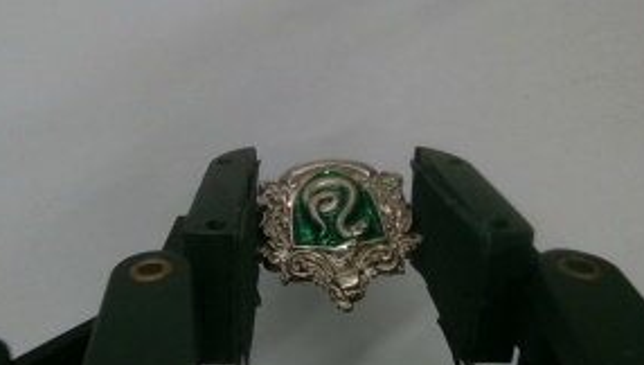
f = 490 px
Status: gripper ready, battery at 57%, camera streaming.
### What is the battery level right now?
It's at 57%.

### Looking at this photo, is the spot at pixel [370, 73] or the spot at pixel [34, 361] farther from where the picture was taken?
The spot at pixel [370, 73]

### The spot at pixel [489, 287] or the spot at pixel [404, 161]: which one is nearer the camera?
The spot at pixel [489, 287]

### Tell which is farther away: the small silver badge at [334, 228] or the spot at pixel [327, 352].
The spot at pixel [327, 352]

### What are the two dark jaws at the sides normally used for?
They are used for gripping and holding objects.

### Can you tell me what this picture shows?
A small ornate silver-toned emblem with a snake on a green background sits between two dark gripper jaws, in front of a plain pale surface.

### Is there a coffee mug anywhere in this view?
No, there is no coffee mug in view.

